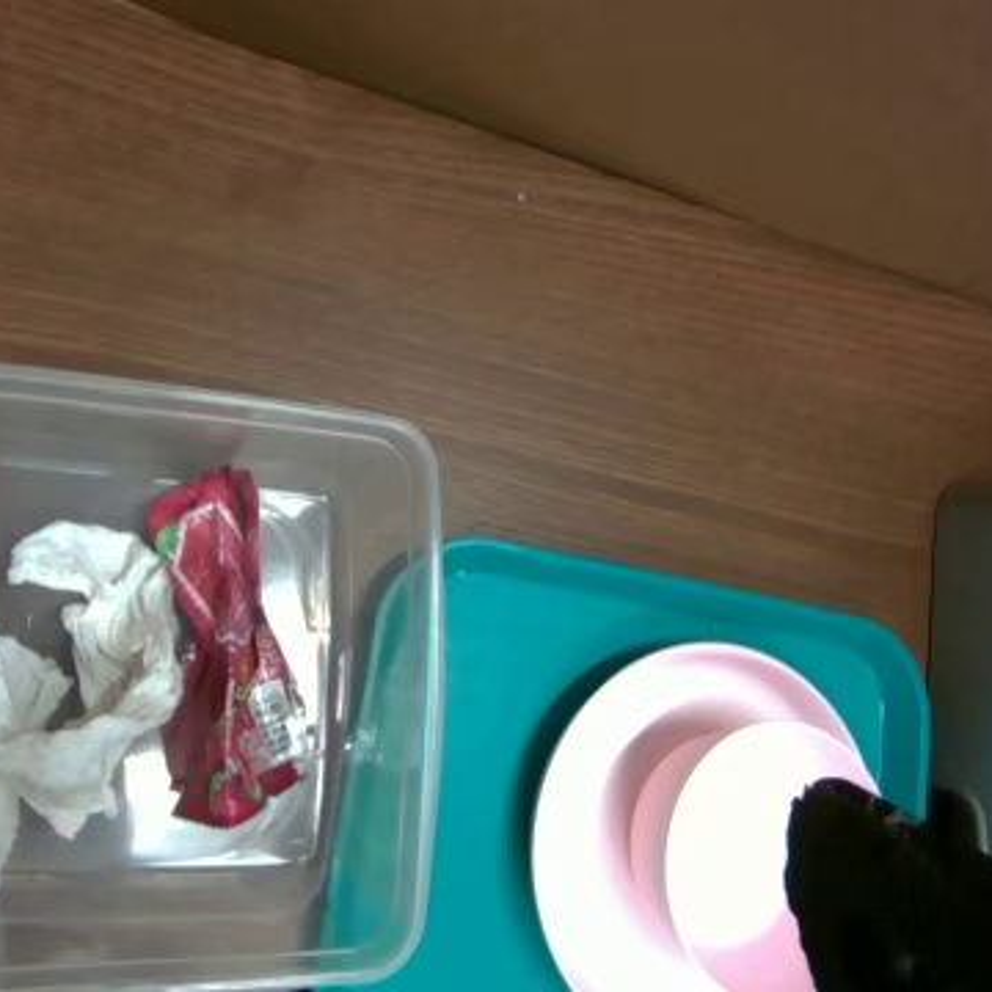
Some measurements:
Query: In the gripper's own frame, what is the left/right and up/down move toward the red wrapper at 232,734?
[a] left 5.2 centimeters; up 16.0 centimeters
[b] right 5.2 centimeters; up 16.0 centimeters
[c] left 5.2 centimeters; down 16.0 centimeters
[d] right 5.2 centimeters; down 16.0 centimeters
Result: [c]
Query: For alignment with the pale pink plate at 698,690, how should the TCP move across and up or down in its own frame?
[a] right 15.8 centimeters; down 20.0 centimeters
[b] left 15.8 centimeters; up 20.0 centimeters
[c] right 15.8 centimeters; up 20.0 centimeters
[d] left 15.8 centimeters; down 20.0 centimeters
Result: [a]
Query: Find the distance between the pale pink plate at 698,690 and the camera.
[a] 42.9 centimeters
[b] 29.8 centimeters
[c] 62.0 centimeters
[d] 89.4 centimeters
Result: [a]
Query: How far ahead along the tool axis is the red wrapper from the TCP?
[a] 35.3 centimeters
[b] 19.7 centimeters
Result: [b]
